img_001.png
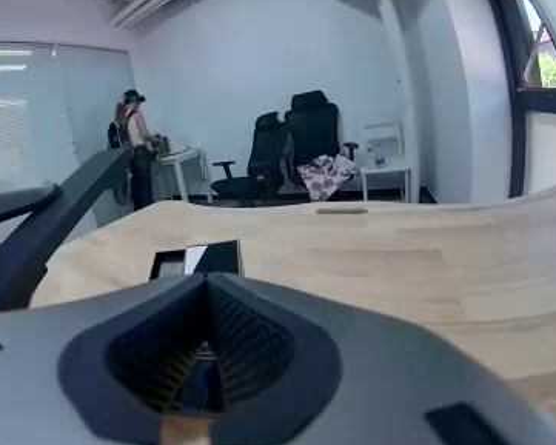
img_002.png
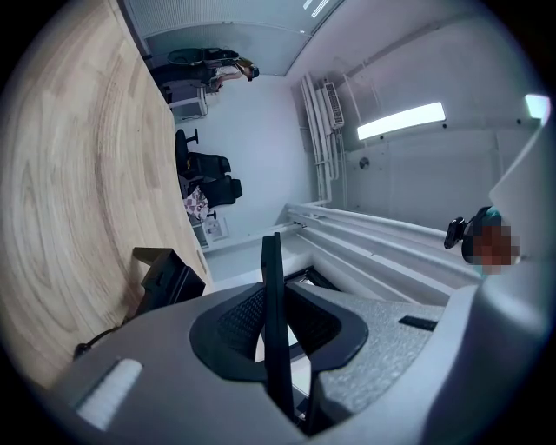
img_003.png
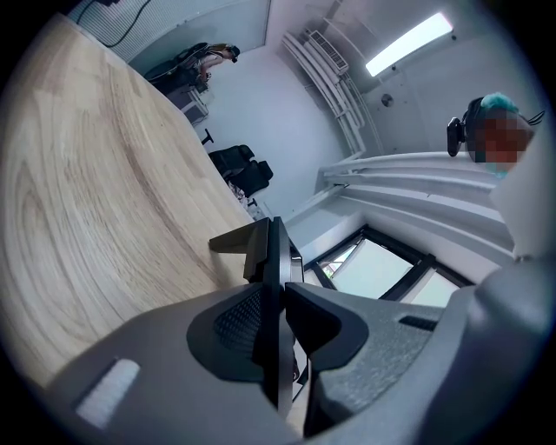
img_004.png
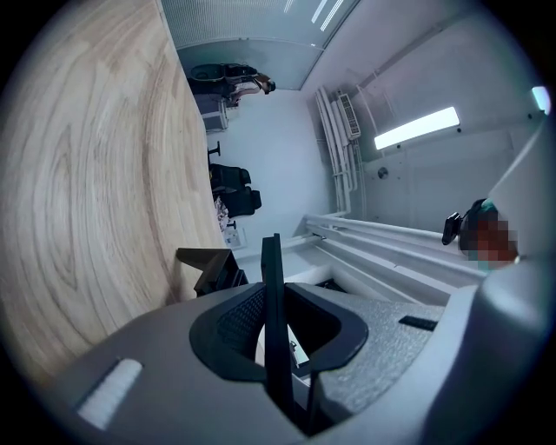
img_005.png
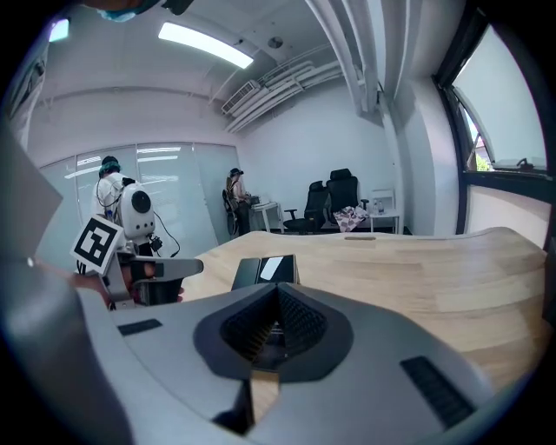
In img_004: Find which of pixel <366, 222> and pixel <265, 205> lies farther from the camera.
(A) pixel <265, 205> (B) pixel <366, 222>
A
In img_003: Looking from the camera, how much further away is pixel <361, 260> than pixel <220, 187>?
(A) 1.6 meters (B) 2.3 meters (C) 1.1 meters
C
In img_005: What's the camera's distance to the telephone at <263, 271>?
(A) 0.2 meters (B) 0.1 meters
A
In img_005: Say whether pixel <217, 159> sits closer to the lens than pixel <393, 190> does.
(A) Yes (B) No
B
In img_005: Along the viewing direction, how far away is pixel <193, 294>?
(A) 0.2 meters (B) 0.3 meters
B
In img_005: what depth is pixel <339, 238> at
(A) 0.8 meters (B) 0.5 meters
B
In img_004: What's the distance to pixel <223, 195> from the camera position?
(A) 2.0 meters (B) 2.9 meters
A
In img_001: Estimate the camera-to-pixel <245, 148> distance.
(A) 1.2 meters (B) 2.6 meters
B
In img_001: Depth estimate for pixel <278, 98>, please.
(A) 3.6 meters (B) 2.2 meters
B
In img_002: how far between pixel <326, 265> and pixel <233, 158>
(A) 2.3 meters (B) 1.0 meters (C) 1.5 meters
A
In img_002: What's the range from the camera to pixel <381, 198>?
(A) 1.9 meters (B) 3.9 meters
A
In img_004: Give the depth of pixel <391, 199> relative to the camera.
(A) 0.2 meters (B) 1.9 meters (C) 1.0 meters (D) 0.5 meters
B
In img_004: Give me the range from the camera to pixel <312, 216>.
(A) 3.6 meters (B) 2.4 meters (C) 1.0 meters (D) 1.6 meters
B
